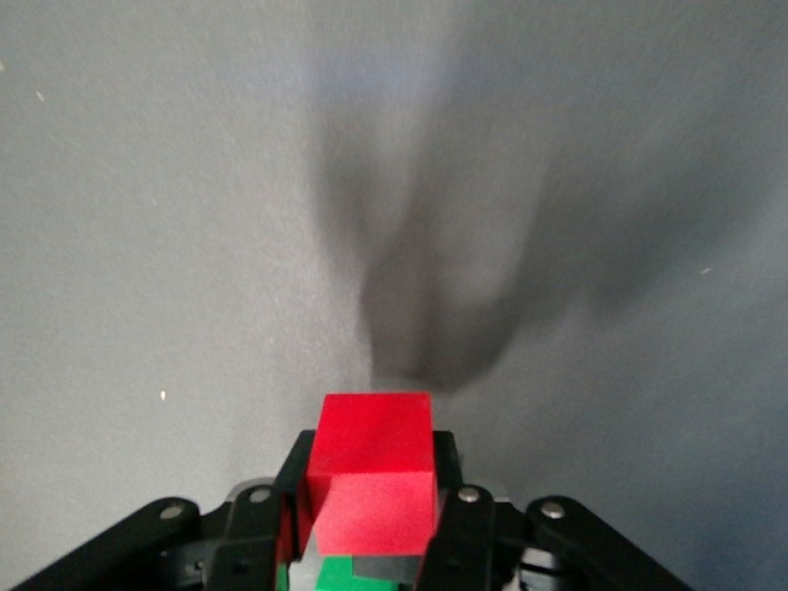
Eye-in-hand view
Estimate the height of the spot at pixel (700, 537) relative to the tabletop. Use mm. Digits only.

0

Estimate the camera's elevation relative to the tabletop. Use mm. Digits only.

146

